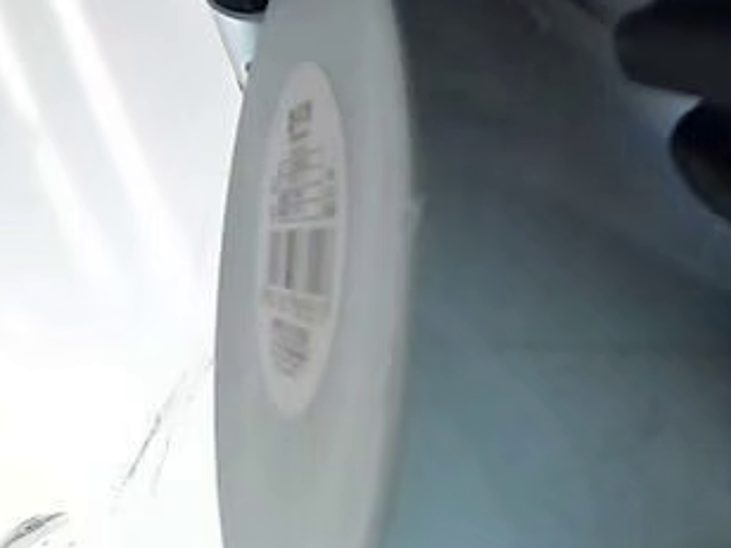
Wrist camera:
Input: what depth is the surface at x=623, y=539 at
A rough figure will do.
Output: 7 cm
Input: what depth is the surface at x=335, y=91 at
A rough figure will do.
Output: 8 cm
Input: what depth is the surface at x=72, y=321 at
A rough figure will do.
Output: 76 cm
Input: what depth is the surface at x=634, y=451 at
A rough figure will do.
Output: 7 cm
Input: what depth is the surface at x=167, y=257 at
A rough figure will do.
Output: 79 cm
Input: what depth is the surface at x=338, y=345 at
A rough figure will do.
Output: 7 cm
